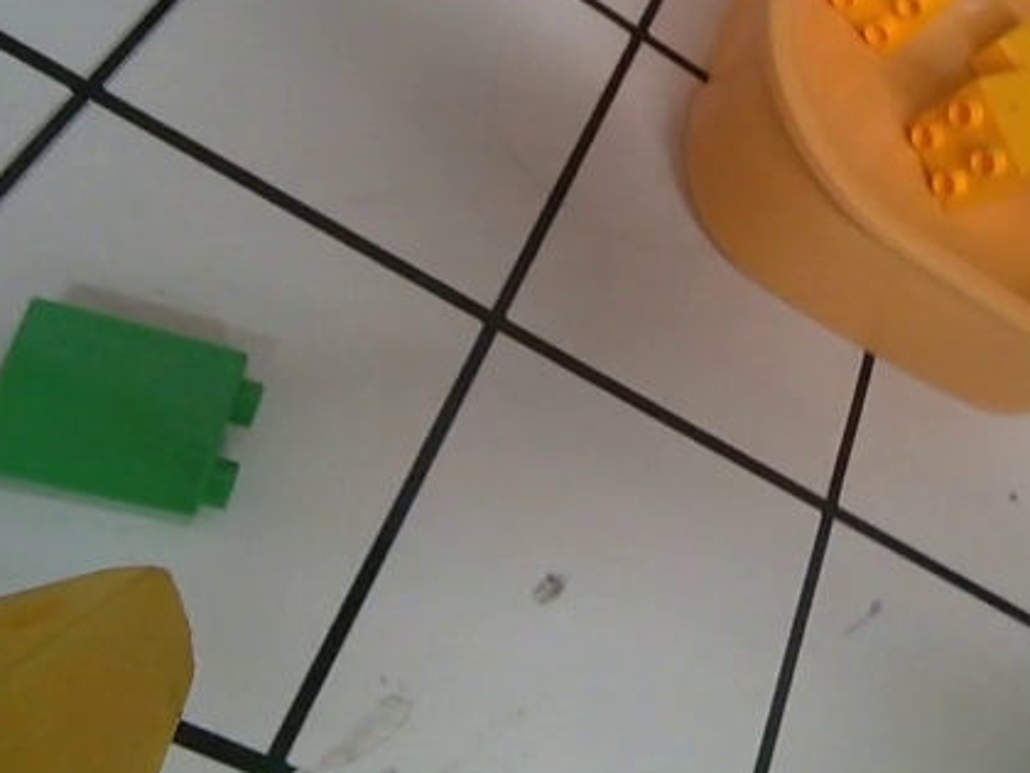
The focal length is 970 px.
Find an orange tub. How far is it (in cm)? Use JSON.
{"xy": [974, 310], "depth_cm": 22.0}
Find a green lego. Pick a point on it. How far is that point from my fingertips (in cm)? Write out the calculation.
Where the fingertips would meet: pixel (664, 619), depth ≈ 9.4 cm
Green lego: pixel (104, 408), depth ≈ 17.1 cm
Forward = object depth − fingertip depth = 17.1 − 9.4 = 7.7 cm
Right of the fingertips ≈ -9.8 cm
Down from the fingertips ≈ -0.9 cm
Distance = √(forward² + right² + down²) = √(7.7² + (-9.8)² + (-0.9)²) = 12.5 cm
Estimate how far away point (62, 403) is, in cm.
16.8
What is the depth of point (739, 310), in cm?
25.9
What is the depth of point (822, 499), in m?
0.250
